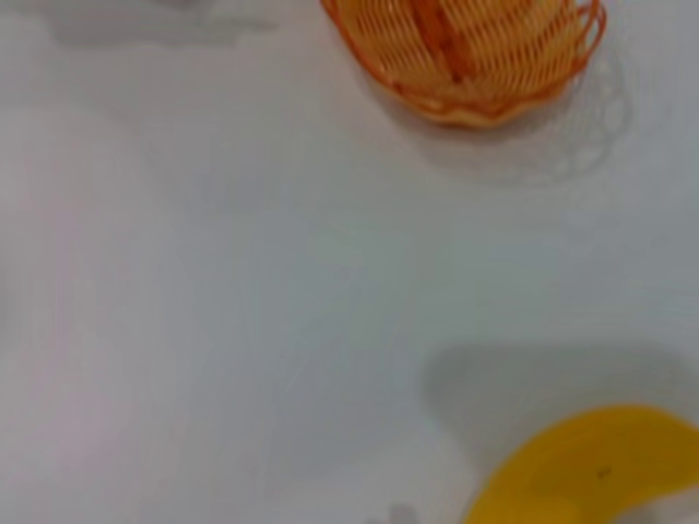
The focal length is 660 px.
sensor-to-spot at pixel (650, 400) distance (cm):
26.1
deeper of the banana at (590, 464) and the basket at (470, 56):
basket
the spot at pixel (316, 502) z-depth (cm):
24.7
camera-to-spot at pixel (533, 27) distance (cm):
33.7
